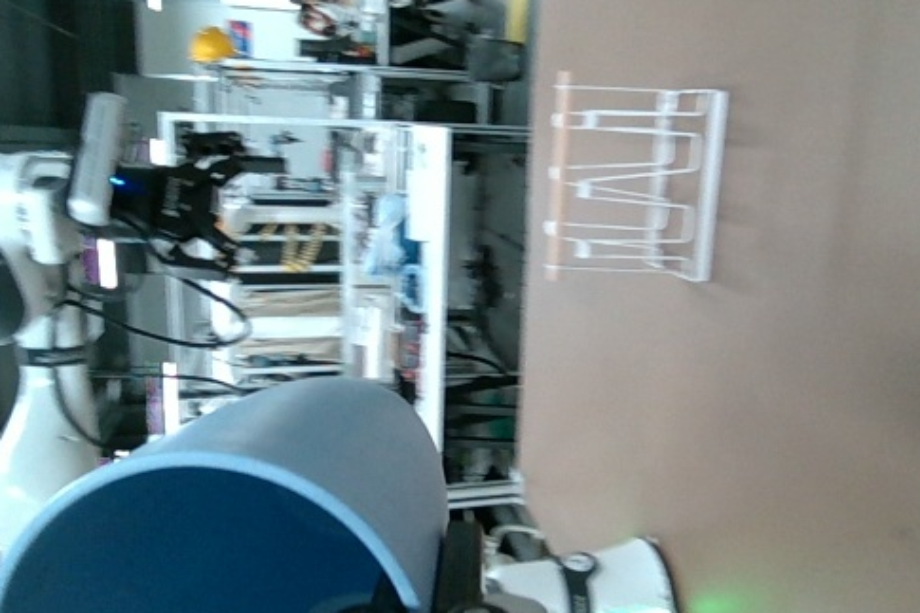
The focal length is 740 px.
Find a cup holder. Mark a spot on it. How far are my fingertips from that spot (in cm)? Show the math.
Where the fingertips would meet: at (438, 560), depth ~ 16.4 cm
Cup holder: at (634, 186), depth ~ 108.5 cm
Forward = object depth - fingertip depth = 108.5 - 16.4 = 92.1 cm
Right of the fingertips ~ 22.9 cm
Down from the fingertips ~ -21.7 cm
Total distance = sqrt(forward**2 + right**2 + down**2) = sqrt(92.1**2 + 22.9**2 + (-21.7)**2) = 97.4 cm
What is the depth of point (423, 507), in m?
0.150
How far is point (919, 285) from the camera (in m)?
0.591
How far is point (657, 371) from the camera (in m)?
1.043
